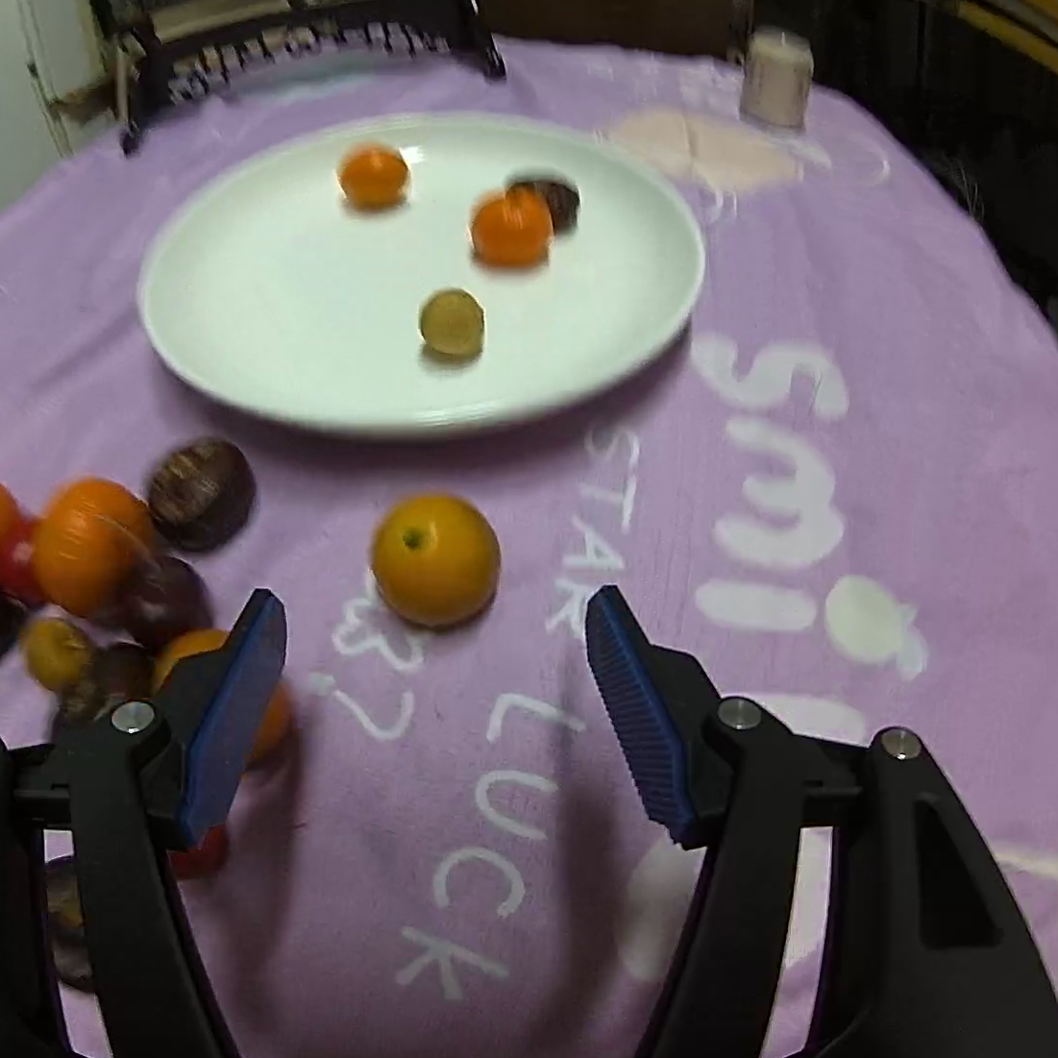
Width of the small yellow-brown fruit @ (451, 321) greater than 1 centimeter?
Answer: yes
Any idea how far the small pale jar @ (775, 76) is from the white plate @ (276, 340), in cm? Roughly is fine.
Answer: 48 centimeters
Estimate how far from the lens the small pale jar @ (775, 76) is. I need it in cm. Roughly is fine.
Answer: 38 centimeters
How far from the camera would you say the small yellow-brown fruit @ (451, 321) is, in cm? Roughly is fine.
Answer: 22 centimeters
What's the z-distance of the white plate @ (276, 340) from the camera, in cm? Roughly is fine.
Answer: 24 centimeters
